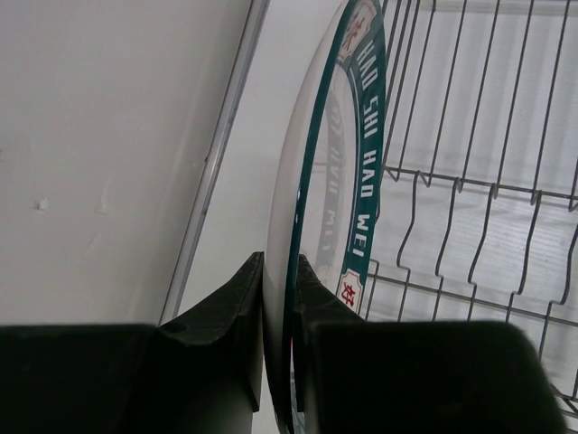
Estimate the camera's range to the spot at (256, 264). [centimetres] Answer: 13 cm.
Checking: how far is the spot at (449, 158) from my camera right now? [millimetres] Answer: The spot at (449, 158) sits about 362 mm away.
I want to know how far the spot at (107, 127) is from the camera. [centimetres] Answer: About 31 cm from the camera.
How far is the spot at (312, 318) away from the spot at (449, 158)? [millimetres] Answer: It's about 335 mm.
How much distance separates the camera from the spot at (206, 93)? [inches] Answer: 17 in from the camera.
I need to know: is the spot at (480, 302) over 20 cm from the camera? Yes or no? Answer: Yes
